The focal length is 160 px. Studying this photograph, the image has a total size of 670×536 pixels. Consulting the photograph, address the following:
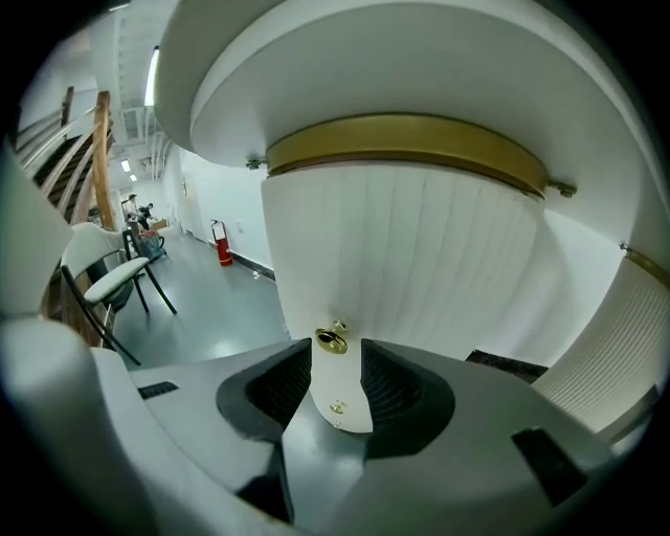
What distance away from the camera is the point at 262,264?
126.9cm

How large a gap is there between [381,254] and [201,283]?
1.63 m

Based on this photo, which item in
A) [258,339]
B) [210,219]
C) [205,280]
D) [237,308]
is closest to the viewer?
[258,339]

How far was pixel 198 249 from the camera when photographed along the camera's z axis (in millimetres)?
1910

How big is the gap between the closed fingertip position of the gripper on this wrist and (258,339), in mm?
815

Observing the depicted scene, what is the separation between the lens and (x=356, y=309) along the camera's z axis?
0.366 ft

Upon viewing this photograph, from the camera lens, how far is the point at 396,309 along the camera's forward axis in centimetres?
10.3

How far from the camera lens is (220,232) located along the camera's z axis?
51.74 inches

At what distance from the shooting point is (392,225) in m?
0.09

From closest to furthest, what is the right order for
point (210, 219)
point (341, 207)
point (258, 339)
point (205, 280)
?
point (341, 207) < point (258, 339) < point (205, 280) < point (210, 219)

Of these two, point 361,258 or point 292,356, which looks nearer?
point 292,356

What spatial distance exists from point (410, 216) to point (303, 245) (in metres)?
0.07

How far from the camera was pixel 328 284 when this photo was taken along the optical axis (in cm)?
11.4

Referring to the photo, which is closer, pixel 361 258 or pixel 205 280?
pixel 361 258

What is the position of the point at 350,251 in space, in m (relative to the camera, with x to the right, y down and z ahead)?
(0.009, -0.010, 0.100)

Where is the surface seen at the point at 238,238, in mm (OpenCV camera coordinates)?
(-917, -281, 1354)

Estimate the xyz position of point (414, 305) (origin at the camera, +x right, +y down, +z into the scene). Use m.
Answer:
(0.053, 0.025, 0.099)

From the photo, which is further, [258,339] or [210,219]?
[210,219]

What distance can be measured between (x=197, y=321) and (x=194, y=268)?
97.2 cm

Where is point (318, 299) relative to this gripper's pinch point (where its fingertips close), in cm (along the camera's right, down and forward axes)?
(-0.6, -2.8, 1.6)

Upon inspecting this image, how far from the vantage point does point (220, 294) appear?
1.05 meters

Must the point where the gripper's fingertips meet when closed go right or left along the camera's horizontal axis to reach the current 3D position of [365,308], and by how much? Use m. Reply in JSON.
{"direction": "right", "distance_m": 0.028}

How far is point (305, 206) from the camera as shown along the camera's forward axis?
10.1cm

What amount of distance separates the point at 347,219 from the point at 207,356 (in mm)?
950

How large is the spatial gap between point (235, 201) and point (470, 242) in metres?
1.52

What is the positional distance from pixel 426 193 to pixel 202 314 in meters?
1.26

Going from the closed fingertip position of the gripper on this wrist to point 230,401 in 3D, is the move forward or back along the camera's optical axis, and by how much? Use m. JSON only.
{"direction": "back", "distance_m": 0.069}
